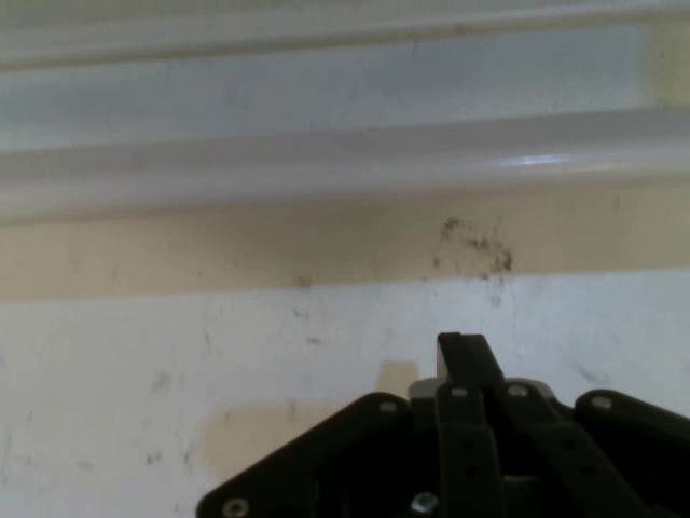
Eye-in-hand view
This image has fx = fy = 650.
3D dist the spot at (487,232) to the spot at (246,296):
11.8 cm
depth at the spot at (226,310):
31.1 cm
farther from lens, the spot at (487,232) or the spot at (658,427):
The spot at (487,232)
the spot at (250,63) depth estimate:
32.8 cm
Euclidean the spot at (159,259)–the spot at (658,427):
24.6 cm
the spot at (246,296) camera distance:
31.1 cm
